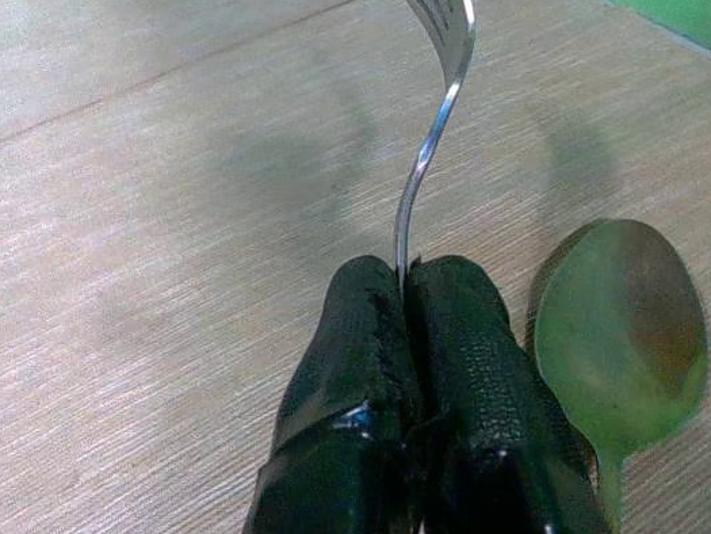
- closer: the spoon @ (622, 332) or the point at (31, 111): the spoon @ (622, 332)
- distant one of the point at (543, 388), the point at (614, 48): the point at (614, 48)
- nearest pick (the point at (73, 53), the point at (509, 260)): the point at (509, 260)
